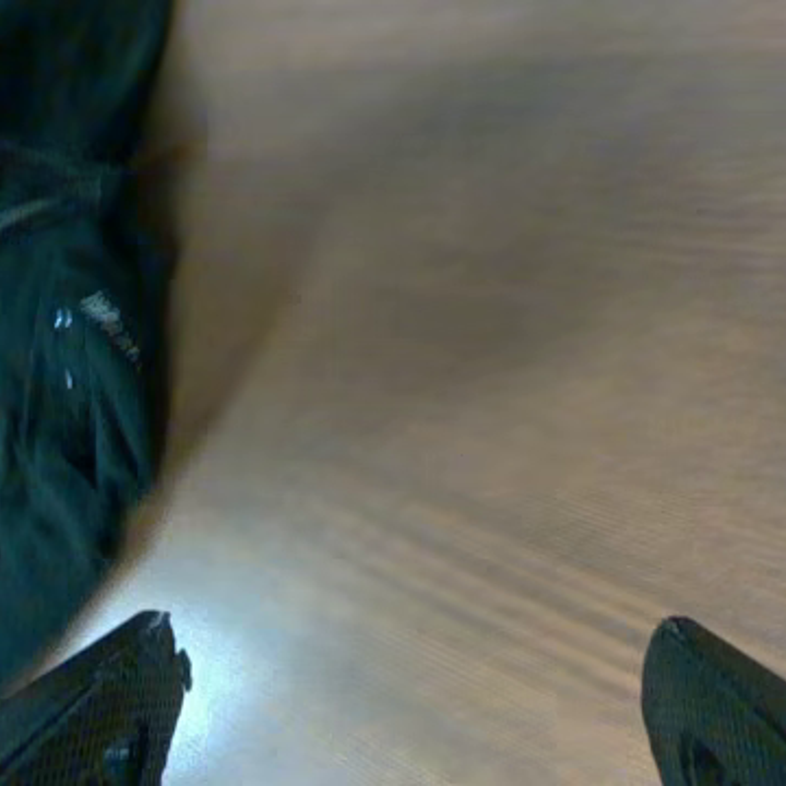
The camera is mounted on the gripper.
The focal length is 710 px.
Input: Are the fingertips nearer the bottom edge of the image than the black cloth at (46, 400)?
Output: Yes.
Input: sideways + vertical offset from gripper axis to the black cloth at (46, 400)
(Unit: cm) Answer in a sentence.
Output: The gripper should go 23.5 cm to the left and 12.2 cm down.
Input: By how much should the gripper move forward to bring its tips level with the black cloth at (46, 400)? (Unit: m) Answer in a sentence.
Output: The forward distance from the fingertips along the gripper's pointing direction to the black cloth at (46, 400) is 0.335 m.
